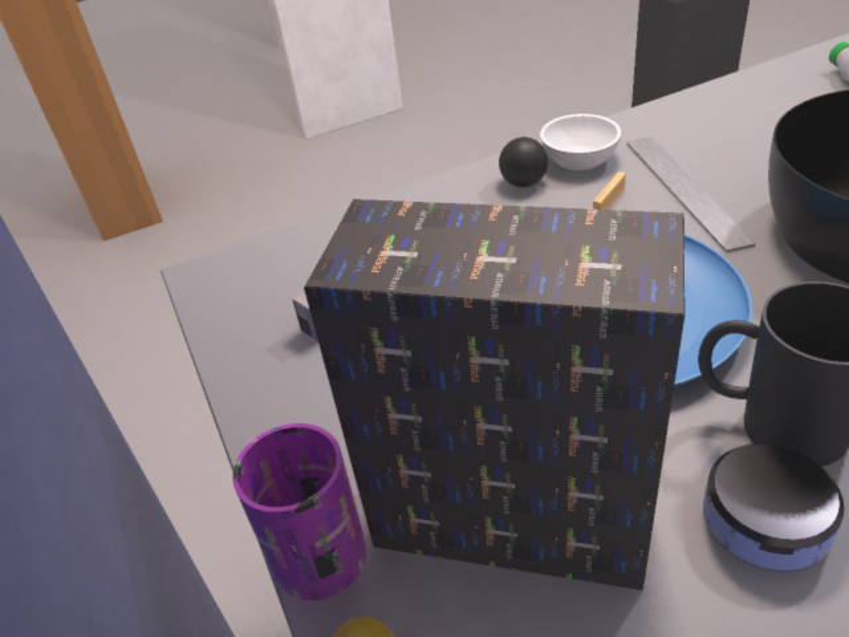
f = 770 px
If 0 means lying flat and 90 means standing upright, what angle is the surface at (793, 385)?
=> roughly 88 degrees
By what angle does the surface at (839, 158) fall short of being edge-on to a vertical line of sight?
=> roughly 22 degrees
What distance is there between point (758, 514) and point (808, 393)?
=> roughly 8.8 centimetres
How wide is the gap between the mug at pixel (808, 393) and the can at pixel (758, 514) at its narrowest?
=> roughly 1.1 centimetres
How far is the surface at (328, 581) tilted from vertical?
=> roughly 1 degree
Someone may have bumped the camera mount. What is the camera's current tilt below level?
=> roughly 41 degrees
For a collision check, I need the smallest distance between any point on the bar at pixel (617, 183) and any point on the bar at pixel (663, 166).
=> roughly 4.3 centimetres
